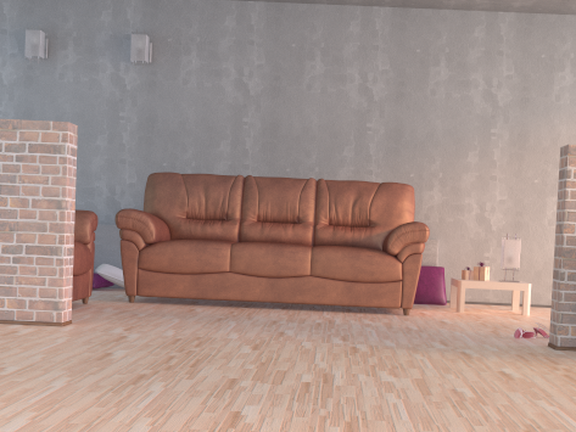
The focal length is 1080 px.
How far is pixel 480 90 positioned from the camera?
9173 mm

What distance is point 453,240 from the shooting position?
916 cm

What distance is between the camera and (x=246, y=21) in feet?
30.4

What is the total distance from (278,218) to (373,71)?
1.79 m

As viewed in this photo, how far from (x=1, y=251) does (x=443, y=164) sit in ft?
14.9

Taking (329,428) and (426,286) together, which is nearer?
(329,428)

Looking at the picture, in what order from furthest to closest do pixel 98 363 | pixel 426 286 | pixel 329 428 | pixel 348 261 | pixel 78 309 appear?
pixel 426 286, pixel 348 261, pixel 78 309, pixel 98 363, pixel 329 428

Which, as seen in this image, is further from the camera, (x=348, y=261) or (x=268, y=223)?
(x=268, y=223)

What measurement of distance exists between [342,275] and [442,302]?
1637 mm

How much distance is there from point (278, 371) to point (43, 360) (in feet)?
3.01

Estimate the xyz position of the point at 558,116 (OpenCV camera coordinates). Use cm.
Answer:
(228, -84, 914)

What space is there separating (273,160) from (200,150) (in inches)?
24.7

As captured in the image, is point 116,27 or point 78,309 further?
point 116,27

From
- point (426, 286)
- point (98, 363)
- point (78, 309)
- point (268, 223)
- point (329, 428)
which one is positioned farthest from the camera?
point (426, 286)

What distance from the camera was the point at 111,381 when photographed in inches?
147

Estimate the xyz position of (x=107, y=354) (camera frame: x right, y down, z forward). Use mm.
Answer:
(-750, 579, 4487)

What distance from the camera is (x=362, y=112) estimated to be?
9218mm

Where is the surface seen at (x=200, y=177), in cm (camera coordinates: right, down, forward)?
(-67, -29, 835)

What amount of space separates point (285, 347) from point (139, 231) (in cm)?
271

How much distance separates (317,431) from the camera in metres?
2.94

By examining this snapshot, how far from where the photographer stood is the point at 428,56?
9203mm

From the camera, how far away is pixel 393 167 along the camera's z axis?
9.20 m

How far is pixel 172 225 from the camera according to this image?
8.16 meters
